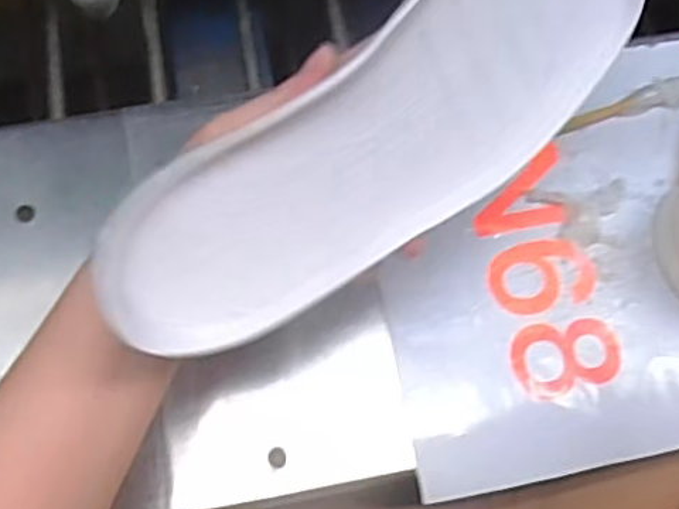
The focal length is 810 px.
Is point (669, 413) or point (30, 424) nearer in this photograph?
point (30, 424)

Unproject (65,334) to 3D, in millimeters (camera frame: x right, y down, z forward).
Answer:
(-115, 33, 348)

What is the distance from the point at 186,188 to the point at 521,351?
230mm

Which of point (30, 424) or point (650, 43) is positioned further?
point (650, 43)

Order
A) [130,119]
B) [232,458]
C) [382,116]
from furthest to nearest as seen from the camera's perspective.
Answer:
1. [130,119]
2. [232,458]
3. [382,116]

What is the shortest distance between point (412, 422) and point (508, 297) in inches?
3.48

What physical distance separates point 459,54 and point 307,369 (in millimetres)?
198

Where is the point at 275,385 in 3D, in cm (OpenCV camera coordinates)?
(-3.5, 7.1, 45.1)

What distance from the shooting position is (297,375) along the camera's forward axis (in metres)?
0.453

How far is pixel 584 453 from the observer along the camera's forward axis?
0.442 metres

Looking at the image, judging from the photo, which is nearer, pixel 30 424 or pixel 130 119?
pixel 30 424

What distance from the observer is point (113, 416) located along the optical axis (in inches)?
13.94

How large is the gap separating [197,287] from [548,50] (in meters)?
0.186

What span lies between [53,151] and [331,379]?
21.1cm

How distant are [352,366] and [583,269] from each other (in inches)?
5.67

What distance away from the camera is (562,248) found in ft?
1.533

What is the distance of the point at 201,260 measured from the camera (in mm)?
316

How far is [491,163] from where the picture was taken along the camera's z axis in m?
0.367

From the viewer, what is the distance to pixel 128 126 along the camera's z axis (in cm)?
49.3

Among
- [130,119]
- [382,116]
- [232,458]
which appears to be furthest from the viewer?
[130,119]

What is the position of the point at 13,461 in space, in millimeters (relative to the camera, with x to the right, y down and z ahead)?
(-130, 82, 334)

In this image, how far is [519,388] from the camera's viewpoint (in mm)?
448

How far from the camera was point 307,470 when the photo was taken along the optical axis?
44.1cm
